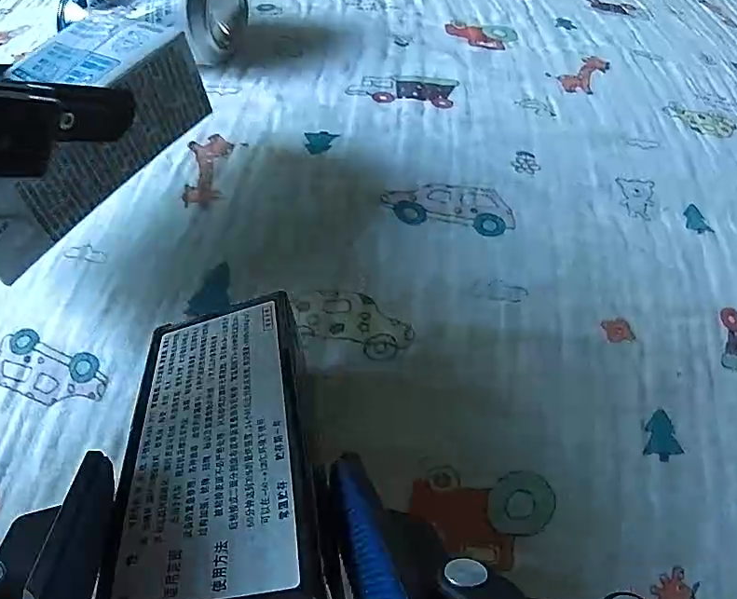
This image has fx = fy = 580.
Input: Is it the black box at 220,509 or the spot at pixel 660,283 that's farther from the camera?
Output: spot at pixel 660,283
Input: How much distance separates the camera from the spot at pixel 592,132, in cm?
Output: 26.9
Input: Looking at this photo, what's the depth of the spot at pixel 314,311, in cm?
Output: 20.4
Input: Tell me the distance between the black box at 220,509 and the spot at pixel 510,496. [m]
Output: 0.098
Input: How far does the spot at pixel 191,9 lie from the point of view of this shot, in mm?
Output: 268
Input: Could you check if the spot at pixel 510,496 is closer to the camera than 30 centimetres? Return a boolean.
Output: True
